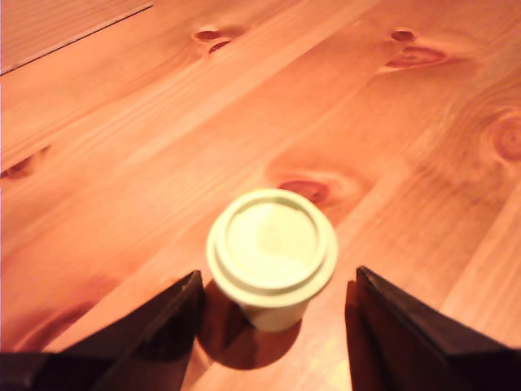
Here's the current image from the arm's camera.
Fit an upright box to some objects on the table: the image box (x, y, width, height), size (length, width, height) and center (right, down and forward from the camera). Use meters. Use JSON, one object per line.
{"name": "pale yellow cup", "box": [207, 189, 131, 143], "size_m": [0.033, 0.032, 0.043], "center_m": [0.004, 0.026, 0.114]}

